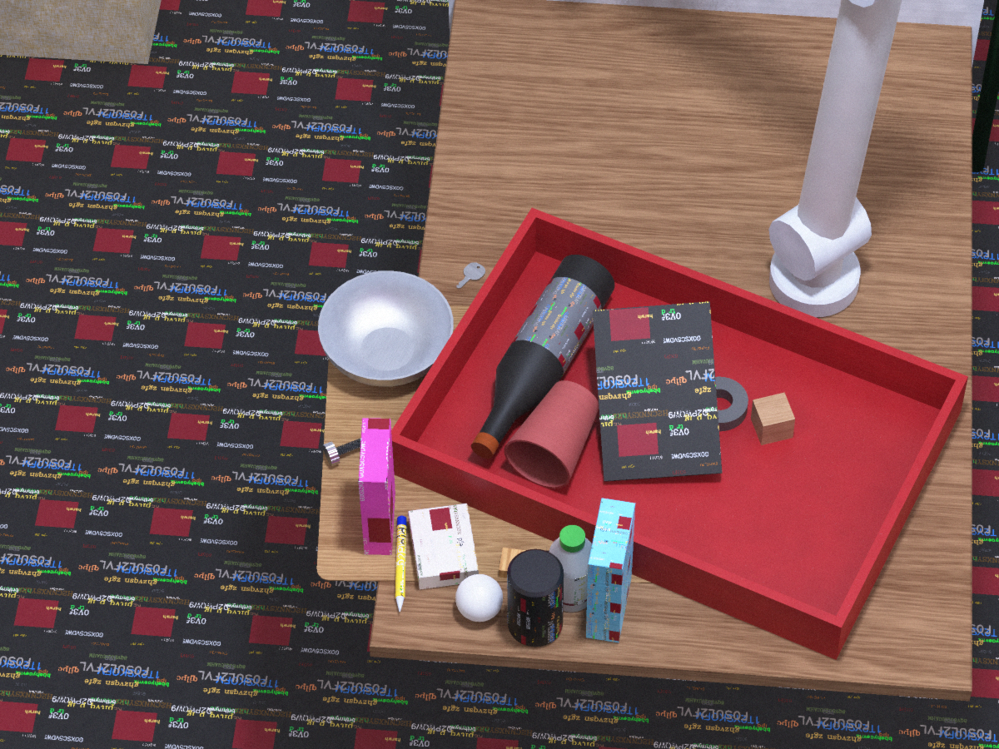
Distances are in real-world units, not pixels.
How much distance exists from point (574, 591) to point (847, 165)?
24.02 inches

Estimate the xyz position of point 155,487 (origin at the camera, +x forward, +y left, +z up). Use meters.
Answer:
(4.597, 0.522, -0.171)

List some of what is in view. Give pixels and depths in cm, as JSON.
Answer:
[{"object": "marker", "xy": [400, 561], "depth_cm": 366.0}, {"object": "key", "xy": [472, 274], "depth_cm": 392.4}]

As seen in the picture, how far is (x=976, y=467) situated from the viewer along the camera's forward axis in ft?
15.114

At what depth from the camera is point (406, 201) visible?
16.119 ft

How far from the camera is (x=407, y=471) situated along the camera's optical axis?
3.725 metres

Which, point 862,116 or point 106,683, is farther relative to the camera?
point 106,683

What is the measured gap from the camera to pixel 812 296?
3.859 m

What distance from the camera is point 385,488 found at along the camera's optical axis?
355.7cm

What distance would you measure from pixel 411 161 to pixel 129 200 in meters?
0.464

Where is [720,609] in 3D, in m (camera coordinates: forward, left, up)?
(3.626, -0.265, -0.282)

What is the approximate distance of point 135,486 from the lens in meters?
4.599

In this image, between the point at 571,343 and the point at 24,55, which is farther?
the point at 24,55

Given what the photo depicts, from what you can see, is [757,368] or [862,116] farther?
[757,368]

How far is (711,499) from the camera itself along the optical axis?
3.718m

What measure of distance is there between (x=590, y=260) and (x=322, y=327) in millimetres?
350

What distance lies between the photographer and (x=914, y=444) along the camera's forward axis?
3.763 m

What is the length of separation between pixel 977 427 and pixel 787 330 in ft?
3.023
